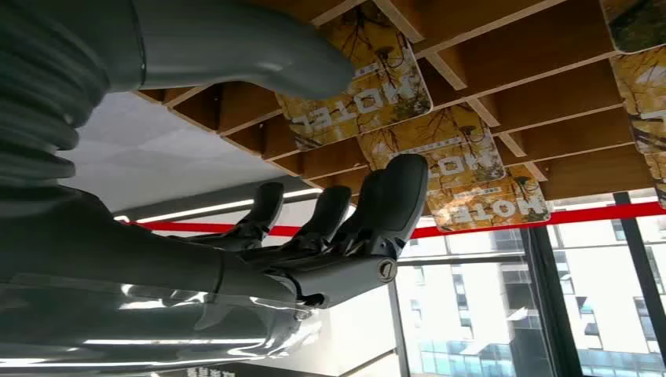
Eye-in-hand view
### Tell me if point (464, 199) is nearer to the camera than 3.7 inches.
Nope

